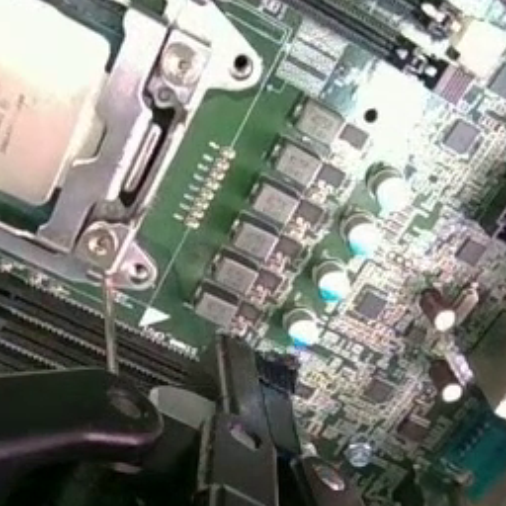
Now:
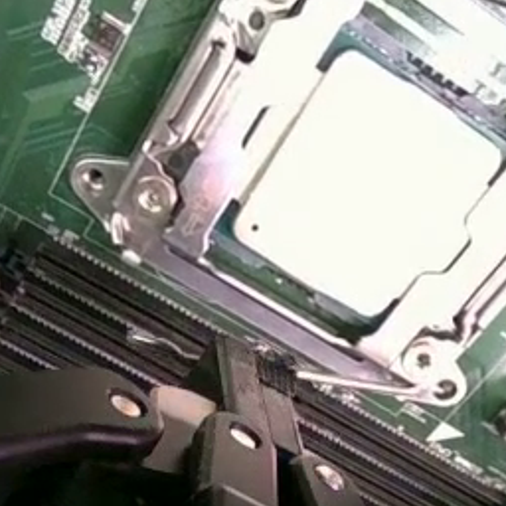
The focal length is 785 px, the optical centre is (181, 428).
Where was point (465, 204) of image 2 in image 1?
[92, 92]
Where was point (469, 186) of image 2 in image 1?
[92, 76]
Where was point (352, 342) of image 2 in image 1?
[34, 233]
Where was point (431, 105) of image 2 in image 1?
[38, 4]
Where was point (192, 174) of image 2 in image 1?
out of view
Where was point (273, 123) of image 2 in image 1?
out of view
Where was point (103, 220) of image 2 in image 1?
out of view
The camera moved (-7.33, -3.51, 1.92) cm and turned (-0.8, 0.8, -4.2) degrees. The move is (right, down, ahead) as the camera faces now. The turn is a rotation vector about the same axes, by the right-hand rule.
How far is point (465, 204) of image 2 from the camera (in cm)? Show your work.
In image 1: (92, 92)
Lens distortion: small
With the camera's turn undone = (92, 92) rotated by (0.8, -0.8, 4.2) degrees = (106, 72)
Shift in x = 106 − 465 = -359 px
Pixels from centre = 106 − 181 = -75 px
Depth = (focal length × move right − pixels from centre × move ahead) ÷ shift = (785 × (-7.33) − (-75) × 1.92) ÷ (-359) = (-5754.05 − (-144)) ÷ (-359) = -5610.05 ÷ (-359) = 15.6 cm
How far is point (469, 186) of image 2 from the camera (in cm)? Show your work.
In image 1: (92, 76)
Lens distortion: small
With the camera's turn undone = (92, 76) rotated by (0.8, -0.8, 4.2) degrees = (107, 56)
Shift in x = 107 − 469 = -362 px
Pixels from centre = 107 − 181 = -74 px
Depth = (focal length × move right − pixels from centre × move ahead) ÷ shift = (785 × (-7.33) − (-74) × 1.92) ÷ (-362) = (-5754.05 − (-142.08)) ÷ (-362) = -5611.97 ÷ (-362) = 15.5 cm
